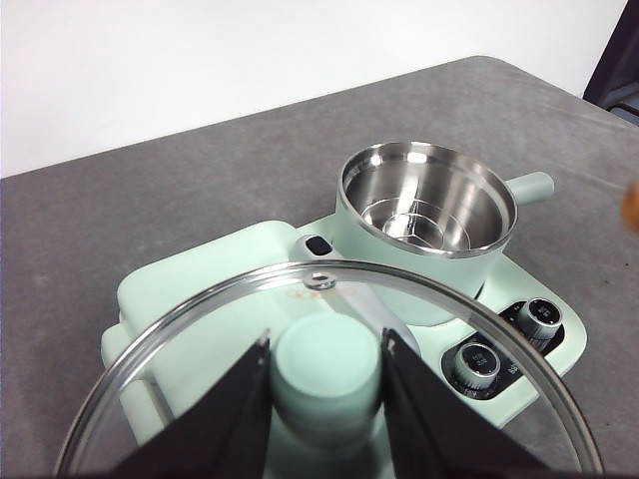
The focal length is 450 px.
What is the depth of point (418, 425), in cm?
8.4
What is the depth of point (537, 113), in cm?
83.4
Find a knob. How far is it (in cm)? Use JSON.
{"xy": [477, 364], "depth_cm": 35.2}
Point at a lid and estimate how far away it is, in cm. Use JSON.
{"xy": [301, 338], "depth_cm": 11.0}
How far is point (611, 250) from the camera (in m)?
0.583
